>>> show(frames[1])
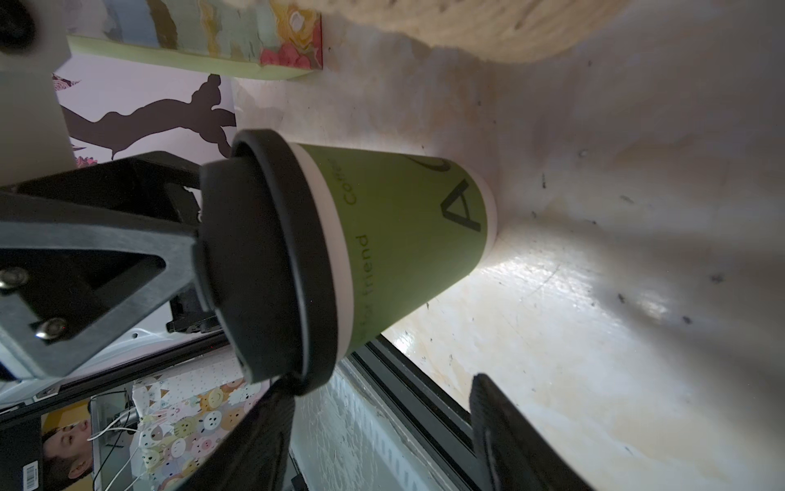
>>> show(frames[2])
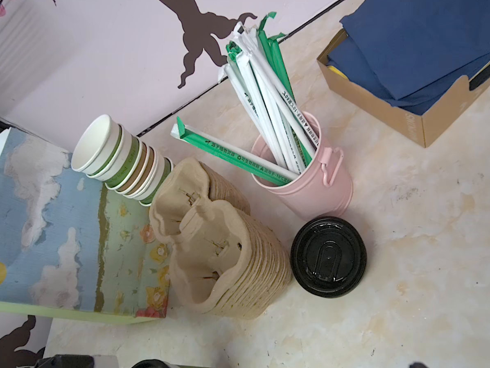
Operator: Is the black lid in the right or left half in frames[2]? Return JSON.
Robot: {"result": "right"}
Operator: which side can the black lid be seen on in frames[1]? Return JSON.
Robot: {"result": "left"}
